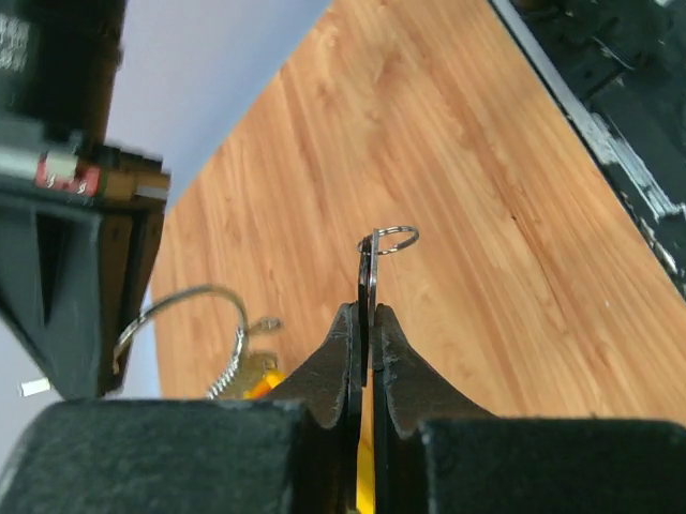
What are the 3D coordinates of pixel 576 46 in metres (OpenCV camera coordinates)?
(0.172, -0.156, 0.331)

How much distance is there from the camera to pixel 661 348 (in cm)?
26.8

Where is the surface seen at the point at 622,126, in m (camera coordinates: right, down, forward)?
(0.190, -0.089, 0.302)

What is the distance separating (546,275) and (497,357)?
0.235 feet

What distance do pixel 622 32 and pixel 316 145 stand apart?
13.06 inches

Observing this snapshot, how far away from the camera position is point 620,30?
308mm

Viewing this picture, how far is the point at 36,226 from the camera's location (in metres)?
0.16

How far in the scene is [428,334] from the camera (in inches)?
15.56

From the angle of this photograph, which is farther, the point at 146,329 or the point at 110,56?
the point at 146,329

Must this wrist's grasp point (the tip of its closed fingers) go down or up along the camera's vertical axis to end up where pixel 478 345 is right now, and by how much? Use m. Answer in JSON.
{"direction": "down", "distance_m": 0.051}

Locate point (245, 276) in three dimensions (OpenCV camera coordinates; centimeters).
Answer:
(-12.7, 2.6, 62.1)

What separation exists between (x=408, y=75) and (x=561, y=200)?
21.3 centimetres

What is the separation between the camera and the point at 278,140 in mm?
616

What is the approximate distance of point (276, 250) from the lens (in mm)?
580

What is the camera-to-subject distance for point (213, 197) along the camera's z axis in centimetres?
72.1

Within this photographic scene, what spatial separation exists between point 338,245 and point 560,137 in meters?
0.24

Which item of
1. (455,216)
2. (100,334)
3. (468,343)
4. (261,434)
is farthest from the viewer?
(455,216)

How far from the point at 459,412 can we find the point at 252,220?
58.4 cm

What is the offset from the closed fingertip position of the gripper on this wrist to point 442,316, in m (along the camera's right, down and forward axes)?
(0.076, 0.031, 0.238)

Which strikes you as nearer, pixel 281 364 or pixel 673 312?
pixel 673 312

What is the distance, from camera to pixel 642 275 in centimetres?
28.1

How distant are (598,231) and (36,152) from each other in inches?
12.28

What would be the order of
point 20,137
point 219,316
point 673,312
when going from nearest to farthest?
point 20,137, point 673,312, point 219,316

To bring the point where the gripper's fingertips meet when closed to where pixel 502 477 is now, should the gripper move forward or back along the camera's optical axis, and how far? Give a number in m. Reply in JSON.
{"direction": "back", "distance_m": 0.119}

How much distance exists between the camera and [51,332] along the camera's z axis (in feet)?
0.58

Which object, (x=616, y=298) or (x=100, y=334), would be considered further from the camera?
(x=616, y=298)

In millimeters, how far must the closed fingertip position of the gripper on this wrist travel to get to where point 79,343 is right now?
111
